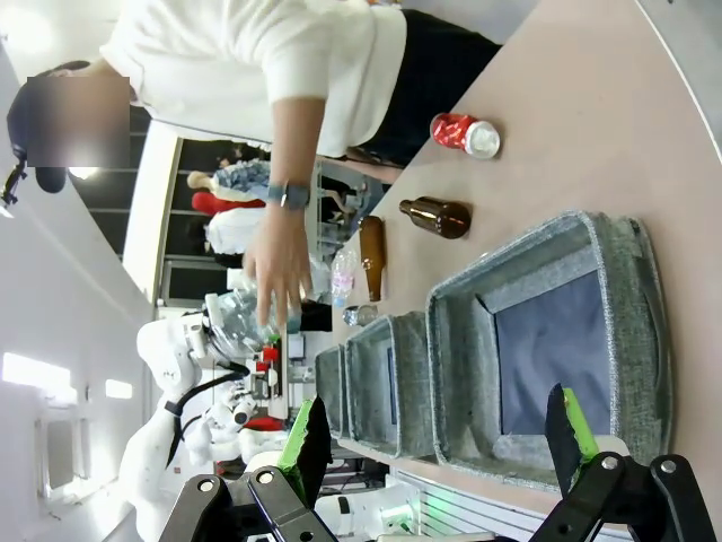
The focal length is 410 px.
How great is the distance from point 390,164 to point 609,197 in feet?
2.06

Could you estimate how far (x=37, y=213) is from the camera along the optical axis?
210.8 cm

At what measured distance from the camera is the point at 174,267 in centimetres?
581.0

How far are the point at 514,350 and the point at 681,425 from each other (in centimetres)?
23.0

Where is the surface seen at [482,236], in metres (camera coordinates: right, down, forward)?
(0.171, -0.063, 0.535)

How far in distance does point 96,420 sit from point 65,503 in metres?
1.06

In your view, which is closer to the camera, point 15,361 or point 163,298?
point 15,361

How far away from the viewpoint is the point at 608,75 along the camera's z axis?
310 mm

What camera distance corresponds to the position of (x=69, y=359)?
105.62 inches

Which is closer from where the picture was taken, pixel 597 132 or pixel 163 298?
pixel 597 132

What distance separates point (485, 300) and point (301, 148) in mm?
327

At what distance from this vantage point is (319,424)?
0.435 feet

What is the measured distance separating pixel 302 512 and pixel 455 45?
2.659 feet

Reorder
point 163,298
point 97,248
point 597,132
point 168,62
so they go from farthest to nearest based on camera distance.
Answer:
point 163,298
point 97,248
point 168,62
point 597,132

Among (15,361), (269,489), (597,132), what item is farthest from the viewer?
(15,361)

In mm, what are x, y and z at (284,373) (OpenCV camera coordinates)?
(-412, 525, 2354)

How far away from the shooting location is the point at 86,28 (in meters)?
3.21

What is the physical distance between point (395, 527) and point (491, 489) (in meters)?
0.58

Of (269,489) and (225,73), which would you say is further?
(225,73)

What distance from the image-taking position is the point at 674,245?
0.26 m

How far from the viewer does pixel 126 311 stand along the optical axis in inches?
170.65

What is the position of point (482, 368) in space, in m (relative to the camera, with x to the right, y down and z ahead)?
(0.162, 0.108, 0.501)

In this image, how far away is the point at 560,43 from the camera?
14.55 inches
